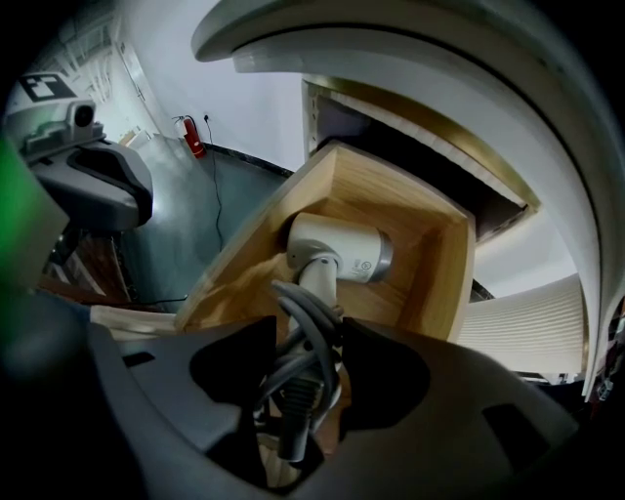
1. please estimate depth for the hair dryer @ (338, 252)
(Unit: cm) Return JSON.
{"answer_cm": 15.1}
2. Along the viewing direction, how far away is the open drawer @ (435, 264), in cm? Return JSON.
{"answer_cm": 16.5}
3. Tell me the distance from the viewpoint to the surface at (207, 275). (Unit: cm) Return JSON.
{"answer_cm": 11.3}
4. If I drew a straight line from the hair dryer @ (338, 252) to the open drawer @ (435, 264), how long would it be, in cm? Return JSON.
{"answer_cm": 14.0}
